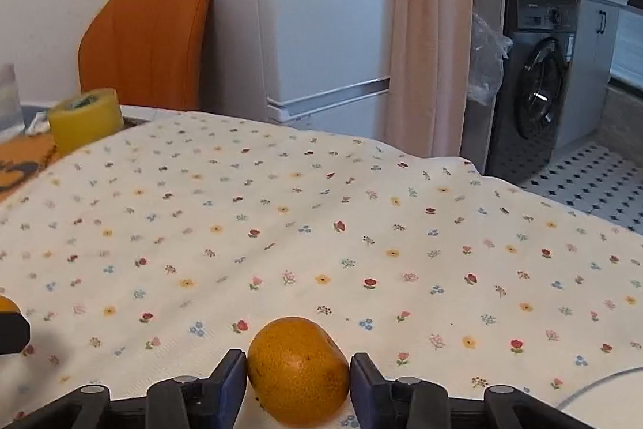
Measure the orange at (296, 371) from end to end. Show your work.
True size ≈ 4.2 cm
Opposite edges: (266, 325), (328, 418)
Apparent size = sqrt((328 - 266)^2 + (418 - 325)^2) = 112 px
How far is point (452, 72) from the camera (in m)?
1.01
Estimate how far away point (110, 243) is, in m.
0.27
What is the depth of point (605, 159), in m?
1.92
